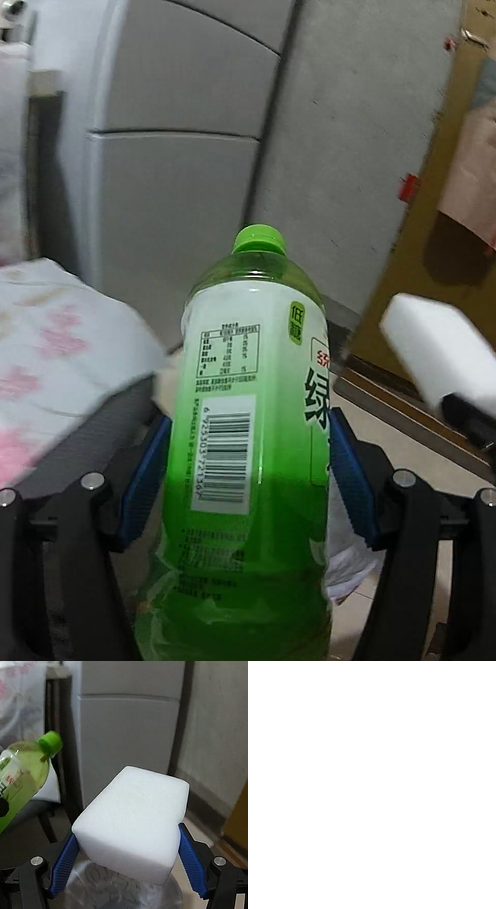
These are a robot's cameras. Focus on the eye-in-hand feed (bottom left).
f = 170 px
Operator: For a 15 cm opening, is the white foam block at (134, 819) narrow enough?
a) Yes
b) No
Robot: a)
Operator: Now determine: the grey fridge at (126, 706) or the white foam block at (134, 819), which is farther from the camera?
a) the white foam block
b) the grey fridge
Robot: b)
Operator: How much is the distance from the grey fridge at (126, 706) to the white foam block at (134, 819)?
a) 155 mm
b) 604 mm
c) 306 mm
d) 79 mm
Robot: b)
